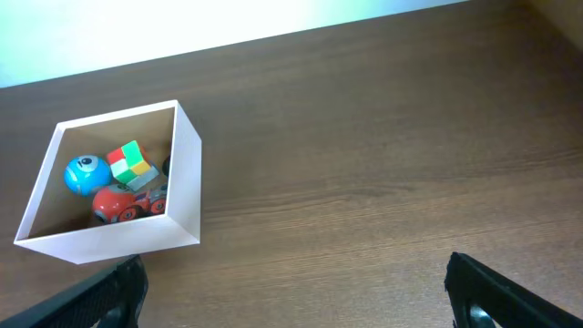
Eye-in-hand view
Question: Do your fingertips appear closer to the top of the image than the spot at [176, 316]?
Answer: Yes

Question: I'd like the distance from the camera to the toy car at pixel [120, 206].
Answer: About 41.3 cm

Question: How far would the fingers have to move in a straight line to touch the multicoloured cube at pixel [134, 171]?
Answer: About 43.1 cm

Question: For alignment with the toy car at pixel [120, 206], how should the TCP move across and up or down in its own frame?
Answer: 23.9 cm to the left, 15.6 cm down

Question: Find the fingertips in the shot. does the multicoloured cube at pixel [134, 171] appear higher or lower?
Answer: Higher

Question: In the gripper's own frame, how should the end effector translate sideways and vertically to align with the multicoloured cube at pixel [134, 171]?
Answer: 24.1 cm to the left, 13.0 cm down

